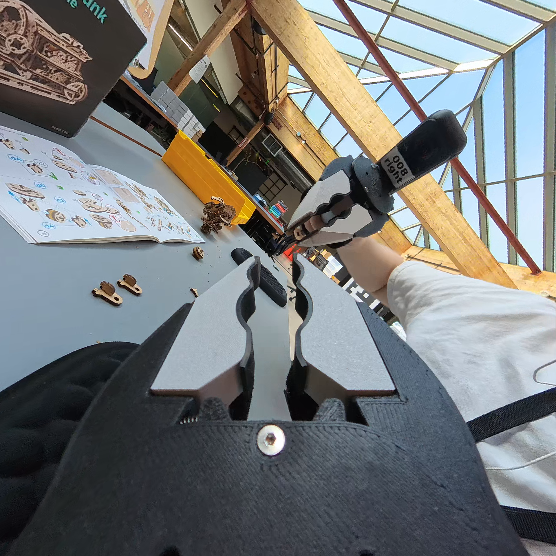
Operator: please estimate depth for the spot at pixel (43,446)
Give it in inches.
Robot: 3.4 inches
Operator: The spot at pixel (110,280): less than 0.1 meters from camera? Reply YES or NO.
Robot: NO
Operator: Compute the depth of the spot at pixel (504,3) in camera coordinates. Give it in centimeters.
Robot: 381.2 centimeters
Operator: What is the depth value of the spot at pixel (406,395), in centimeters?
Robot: 6.2 centimeters
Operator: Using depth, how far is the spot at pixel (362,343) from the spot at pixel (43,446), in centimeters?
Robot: 12.4 centimeters
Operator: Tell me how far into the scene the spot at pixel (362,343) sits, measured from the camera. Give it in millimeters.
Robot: 77 millimeters
